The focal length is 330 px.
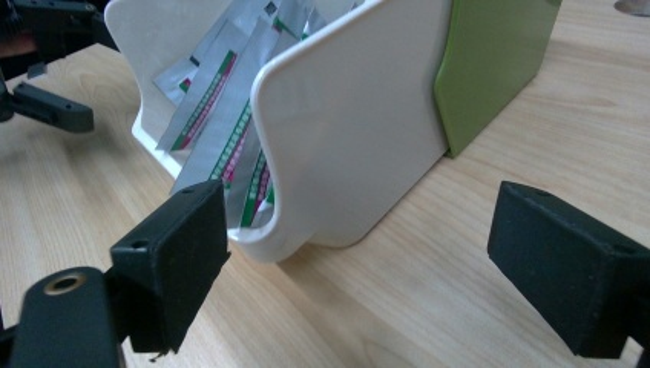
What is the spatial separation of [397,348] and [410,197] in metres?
0.08

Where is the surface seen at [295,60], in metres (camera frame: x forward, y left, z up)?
(0.094, 0.008, 0.035)

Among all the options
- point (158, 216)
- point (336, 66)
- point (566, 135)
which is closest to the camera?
point (158, 216)

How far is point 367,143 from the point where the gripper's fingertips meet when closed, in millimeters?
36

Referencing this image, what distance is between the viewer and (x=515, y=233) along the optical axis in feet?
0.28

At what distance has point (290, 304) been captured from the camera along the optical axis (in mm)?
161

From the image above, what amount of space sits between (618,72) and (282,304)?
28.2 centimetres

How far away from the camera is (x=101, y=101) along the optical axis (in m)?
0.35

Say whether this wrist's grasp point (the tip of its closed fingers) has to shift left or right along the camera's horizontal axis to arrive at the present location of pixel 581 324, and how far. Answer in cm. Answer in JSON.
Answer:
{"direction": "right", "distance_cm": 4.3}

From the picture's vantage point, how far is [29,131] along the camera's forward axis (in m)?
0.33

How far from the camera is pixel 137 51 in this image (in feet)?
0.58

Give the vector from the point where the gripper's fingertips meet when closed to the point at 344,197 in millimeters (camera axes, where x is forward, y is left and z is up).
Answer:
(32, 0, 1)

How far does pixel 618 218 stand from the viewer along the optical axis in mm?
163

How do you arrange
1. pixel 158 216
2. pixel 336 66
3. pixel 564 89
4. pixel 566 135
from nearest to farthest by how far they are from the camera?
1. pixel 158 216
2. pixel 336 66
3. pixel 566 135
4. pixel 564 89

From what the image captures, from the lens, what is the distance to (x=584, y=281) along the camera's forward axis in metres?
0.07

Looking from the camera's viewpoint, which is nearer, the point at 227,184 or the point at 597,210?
the point at 227,184

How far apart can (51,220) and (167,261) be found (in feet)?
0.76

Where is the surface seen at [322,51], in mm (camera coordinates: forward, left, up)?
(99, 1, 40)

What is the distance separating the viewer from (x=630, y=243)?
0.208 feet

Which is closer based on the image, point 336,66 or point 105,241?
point 336,66

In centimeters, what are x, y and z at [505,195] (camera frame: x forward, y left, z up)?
(9.1, -4.9, -0.3)

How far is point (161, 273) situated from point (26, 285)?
7.90 inches

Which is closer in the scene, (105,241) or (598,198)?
(598,198)

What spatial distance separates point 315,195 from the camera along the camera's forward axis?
0.13 meters

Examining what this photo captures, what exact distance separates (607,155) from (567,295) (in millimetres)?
169

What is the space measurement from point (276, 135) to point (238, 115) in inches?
1.12

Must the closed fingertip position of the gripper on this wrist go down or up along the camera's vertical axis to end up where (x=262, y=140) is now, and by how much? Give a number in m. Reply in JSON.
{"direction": "up", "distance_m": 0.019}
